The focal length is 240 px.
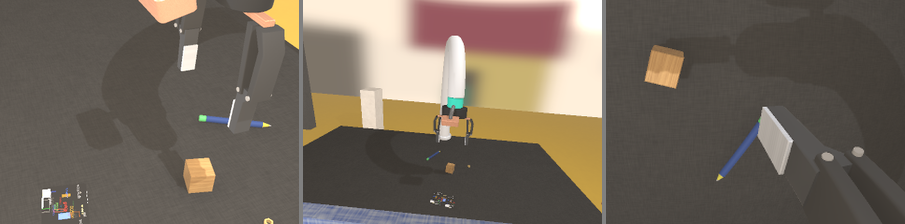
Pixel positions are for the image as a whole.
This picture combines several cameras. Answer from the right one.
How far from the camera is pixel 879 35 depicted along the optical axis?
0.304 metres

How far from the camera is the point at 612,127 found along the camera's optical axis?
0.792ft

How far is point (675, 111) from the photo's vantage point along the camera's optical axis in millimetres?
256

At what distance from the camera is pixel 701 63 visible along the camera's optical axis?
241 mm

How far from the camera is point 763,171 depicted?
0.335 m

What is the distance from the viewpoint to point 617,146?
0.835 feet

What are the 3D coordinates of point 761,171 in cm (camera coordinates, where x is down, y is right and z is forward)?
(8.3, 1.2, 33.4)

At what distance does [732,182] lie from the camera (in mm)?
328

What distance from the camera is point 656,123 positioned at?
0.838ft

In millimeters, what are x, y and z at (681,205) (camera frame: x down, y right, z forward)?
(142, -99, 325)

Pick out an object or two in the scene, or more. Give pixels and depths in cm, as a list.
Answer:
- block [664,66]: 20.1 cm
- pen [739,151]: 29.6 cm
